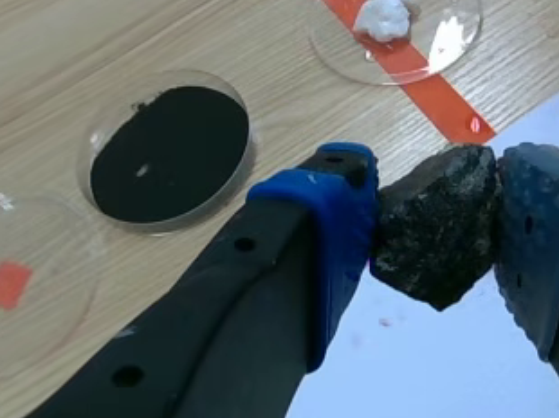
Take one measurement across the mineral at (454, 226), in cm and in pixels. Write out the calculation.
Real size ~ 2.2 cm
Edge pixels: (380, 217), (498, 232)
Size in the image = sqrt((498 - 380)**2 + (232 - 217)**2) = 119 px
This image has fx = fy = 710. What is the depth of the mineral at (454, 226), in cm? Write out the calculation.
Distance = focal length * real size / size in the image = 710 * 2.2 / 119 = 13.1 cm
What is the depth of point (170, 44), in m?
0.384
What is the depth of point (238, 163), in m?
0.333
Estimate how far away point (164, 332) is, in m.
0.079
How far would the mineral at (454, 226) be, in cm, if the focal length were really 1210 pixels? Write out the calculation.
Distance = focal length * real size / size in the image = 1210 * 2.2 / 119 = 22.4 cm
